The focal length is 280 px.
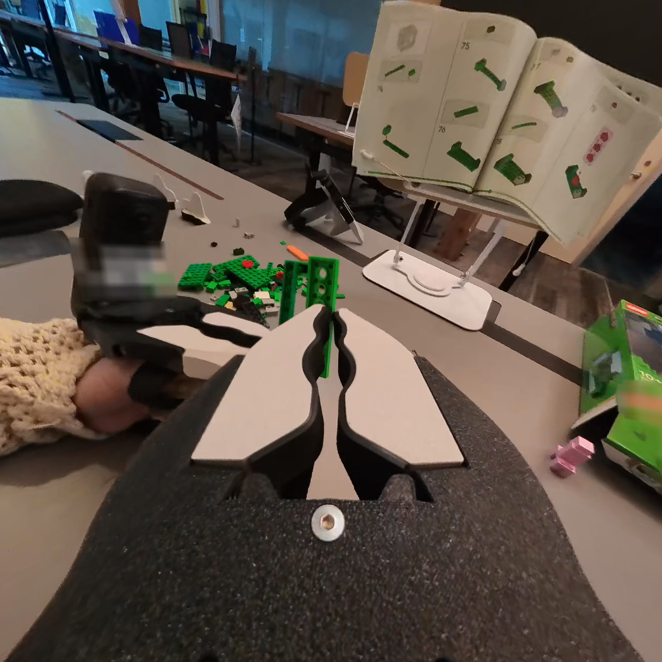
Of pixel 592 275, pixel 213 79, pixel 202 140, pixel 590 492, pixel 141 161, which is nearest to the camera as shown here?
pixel 590 492

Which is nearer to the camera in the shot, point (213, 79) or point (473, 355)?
point (473, 355)

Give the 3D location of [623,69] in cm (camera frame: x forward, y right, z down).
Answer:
(33.4, 35.1, -31.5)

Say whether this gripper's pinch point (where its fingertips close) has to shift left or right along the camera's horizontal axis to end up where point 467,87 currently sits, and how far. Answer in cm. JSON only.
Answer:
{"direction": "right", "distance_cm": 16.5}

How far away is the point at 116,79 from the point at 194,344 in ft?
15.67

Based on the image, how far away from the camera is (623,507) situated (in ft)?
0.89

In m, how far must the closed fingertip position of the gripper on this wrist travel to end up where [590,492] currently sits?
0.34

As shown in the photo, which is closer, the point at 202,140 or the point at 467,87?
the point at 467,87

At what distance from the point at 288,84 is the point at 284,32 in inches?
21.01

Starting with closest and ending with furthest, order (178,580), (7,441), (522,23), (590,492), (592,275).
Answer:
1. (178,580)
2. (7,441)
3. (590,492)
4. (522,23)
5. (592,275)

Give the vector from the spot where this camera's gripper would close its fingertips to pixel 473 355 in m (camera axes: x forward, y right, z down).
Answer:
(0.256, 0.205, 0.046)

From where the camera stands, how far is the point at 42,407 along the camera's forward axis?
0.18 m

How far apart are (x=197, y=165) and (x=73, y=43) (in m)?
4.15

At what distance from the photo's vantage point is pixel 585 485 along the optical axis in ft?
0.92

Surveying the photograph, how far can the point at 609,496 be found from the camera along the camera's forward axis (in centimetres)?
27.8

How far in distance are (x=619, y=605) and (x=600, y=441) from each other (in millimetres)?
171

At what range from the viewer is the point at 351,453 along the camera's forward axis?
71 mm

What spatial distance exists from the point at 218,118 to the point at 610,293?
4315 mm

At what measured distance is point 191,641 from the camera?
37 mm

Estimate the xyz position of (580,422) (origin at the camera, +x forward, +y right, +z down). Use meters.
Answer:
(0.312, 0.280, 0.103)

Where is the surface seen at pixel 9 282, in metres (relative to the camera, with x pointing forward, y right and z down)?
(0.327, -0.379, -0.057)

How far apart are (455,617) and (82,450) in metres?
0.28

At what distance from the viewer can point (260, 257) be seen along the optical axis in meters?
0.48

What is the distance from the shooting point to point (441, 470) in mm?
62

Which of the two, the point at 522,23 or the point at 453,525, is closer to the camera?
the point at 453,525

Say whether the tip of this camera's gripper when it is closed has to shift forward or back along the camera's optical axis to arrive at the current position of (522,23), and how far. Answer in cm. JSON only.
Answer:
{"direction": "forward", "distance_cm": 17.3}

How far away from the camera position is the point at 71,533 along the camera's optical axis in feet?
0.59
